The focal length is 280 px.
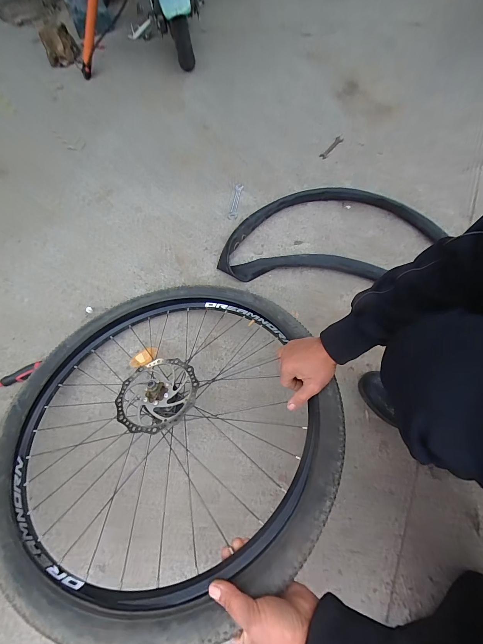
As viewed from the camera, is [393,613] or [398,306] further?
[393,613]

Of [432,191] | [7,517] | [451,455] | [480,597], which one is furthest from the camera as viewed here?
[432,191]

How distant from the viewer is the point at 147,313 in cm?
70.7

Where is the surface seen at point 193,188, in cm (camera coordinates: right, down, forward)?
(-15.8, -43.1, 93.1)

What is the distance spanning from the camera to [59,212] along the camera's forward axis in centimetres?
89.4

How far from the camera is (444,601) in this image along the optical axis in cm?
48.9

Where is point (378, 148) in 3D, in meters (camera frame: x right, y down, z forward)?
(0.461, -0.585, 1.001)

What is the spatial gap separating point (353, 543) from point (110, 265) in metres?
0.867

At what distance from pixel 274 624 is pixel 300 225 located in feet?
2.760

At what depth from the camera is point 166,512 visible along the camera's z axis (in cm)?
54.2

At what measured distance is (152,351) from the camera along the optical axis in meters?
0.628

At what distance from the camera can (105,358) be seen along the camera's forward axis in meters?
0.683

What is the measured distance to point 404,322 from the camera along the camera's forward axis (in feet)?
1.360

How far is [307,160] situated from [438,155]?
0.441 meters

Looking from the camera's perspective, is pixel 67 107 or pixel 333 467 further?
pixel 67 107

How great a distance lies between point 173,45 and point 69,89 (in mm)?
466

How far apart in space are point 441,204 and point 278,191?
1.620ft

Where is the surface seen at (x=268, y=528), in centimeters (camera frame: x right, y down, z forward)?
(3.5, 27.1, 36.6)

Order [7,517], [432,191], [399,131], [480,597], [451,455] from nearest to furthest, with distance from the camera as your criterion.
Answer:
[451,455] < [7,517] < [480,597] < [432,191] < [399,131]

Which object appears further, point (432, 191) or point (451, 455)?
point (432, 191)

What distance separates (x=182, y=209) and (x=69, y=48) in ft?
3.410

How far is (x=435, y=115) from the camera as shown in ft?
3.731

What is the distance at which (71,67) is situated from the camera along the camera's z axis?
124.7cm
